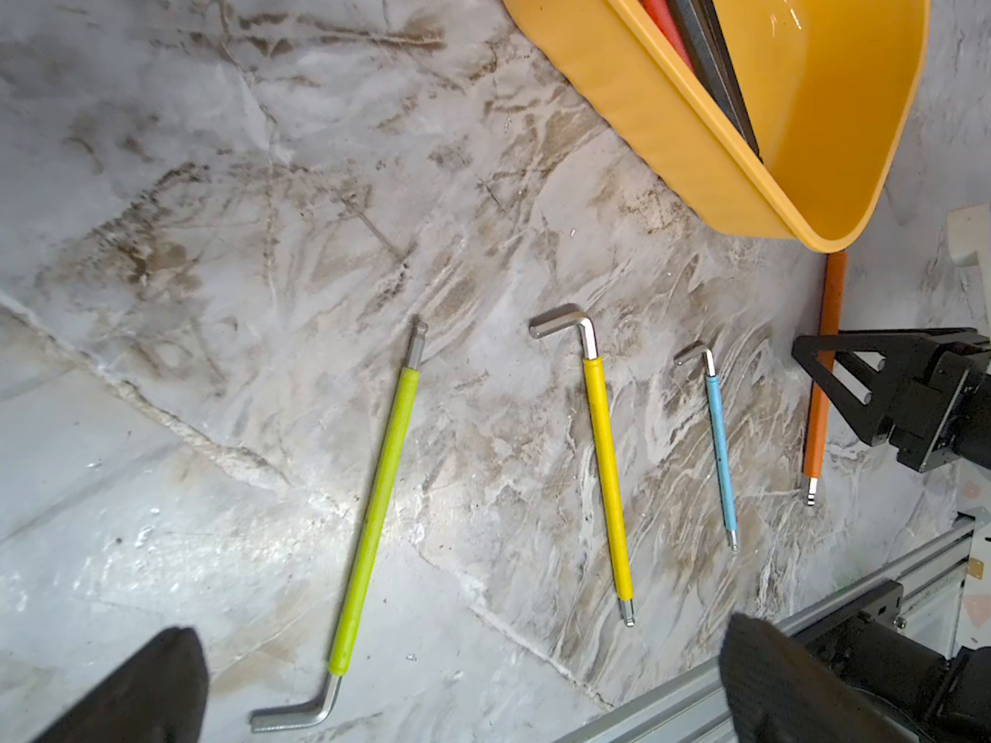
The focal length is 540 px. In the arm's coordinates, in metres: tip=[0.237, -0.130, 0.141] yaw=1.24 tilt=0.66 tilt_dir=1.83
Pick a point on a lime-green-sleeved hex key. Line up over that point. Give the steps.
Lime-green-sleeved hex key: pixel (282, 718)
Spot straight below the gripper: (278, 450)
Error right in the image ≈ -0.001 m
Error up in the image ≈ -0.104 m
Image right, in the arm's axes = (cos(yaw), sin(yaw)) = (cos(1.24), sin(1.24)) = (0.325, 0.946)
Image up, in the arm's axes = (-sin(yaw), cos(yaw)) = (-0.946, 0.325)
Move = error right × image right + error up × image up = -0.001 × (0.325, 0.946) + (-0.104) × (-0.946, 0.325) = (0.098, -0.035) m
Goal = tip + move = (0.237, -0.130) + (0.098, -0.035) = (0.335, -0.165) m
Length of the move = √(0.098² + (-0.035)²) = 0.104 m
Lined up before the move (within 0.02 m)? 0.104 ≥ 0.02, so no
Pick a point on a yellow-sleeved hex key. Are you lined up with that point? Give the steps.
Yellow-sleeved hex key: pixel (562, 318)
Spot straight below the gripper: (278, 450)
Error right in the image ≈ 0.135 m
Error up in the image ≈ 0.041 m
Image right, in the arm's axes = (cos(yaw), sin(yaw)) = (cos(1.24), sin(1.24)) = (0.325, 0.946)
Image up, in the arm's axes = (-sin(yaw), cos(yaw)) = (-0.946, 0.325)
Move = error right × image right + error up × image up = 0.135 × (0.325, 0.946) + 0.041 × (-0.946, 0.325) = (0.005, 0.141) m
Goal = tip + move = (0.237, -0.130) + (0.005, 0.141) = (0.242, 0.011) m
Length of the move = √(0.005² + 0.141²) = 0.141 m
Lined up (within 0.02 m)? 0.141 ≥ 0.02, so no
